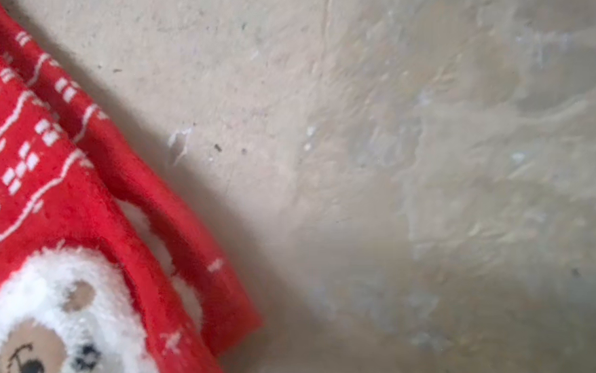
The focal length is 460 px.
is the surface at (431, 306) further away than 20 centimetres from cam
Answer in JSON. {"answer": false}
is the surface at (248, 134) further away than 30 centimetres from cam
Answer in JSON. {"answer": false}
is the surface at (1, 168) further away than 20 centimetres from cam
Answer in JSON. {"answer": false}
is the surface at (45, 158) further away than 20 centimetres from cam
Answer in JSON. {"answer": false}
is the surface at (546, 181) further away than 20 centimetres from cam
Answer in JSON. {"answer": false}
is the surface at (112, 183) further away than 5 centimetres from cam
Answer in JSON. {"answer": true}
